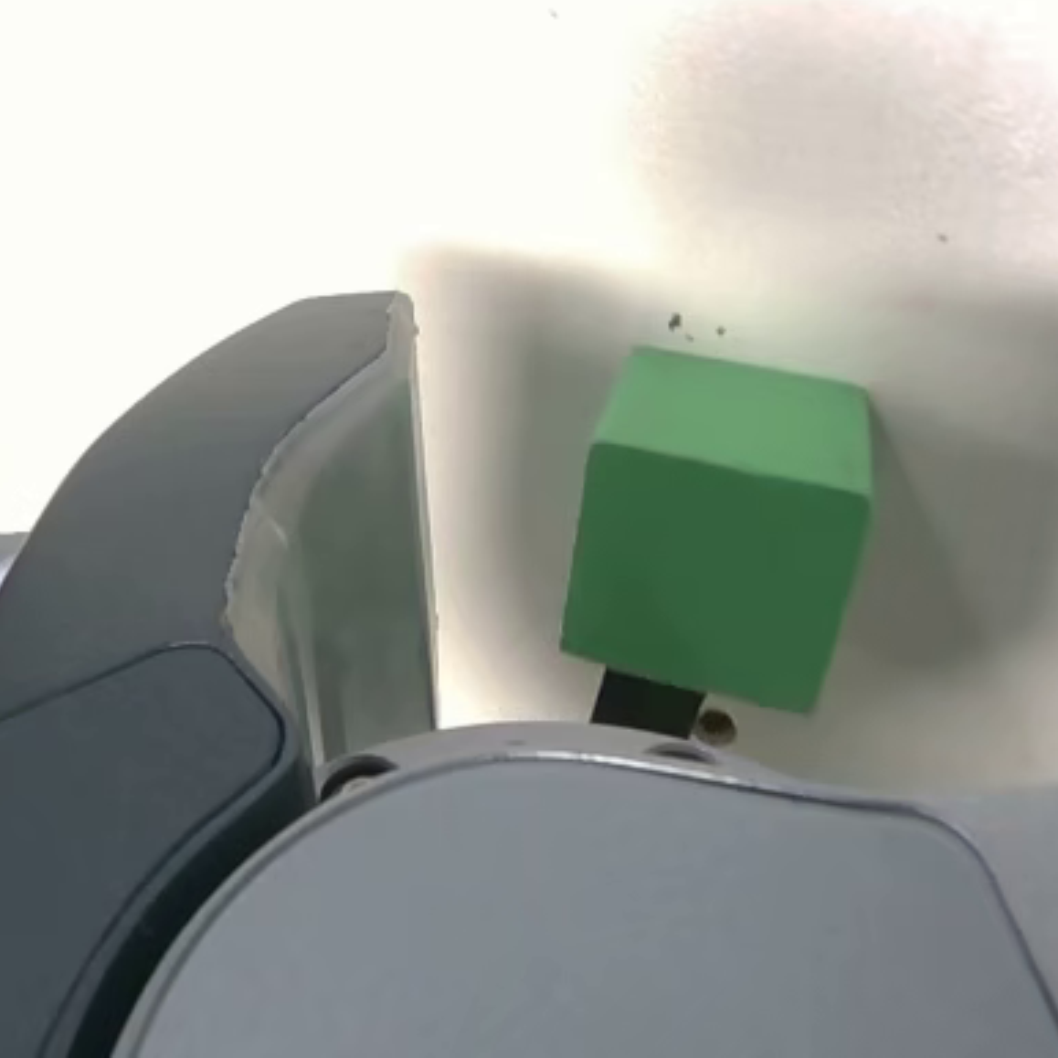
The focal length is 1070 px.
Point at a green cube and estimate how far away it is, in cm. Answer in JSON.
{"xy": [722, 524], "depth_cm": 15.1}
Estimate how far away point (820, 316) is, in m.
0.177
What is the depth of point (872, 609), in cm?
19.4
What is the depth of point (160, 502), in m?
0.087
